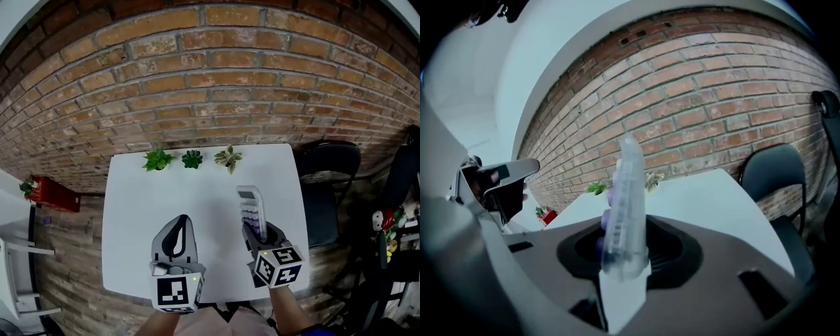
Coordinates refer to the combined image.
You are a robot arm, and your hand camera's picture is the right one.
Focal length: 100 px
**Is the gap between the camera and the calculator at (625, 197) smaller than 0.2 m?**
Yes.

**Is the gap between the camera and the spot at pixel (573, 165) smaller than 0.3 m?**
No.

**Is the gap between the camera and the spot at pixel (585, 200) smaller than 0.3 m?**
No.

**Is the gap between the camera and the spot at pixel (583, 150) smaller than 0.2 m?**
No.

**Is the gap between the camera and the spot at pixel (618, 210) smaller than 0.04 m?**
No.

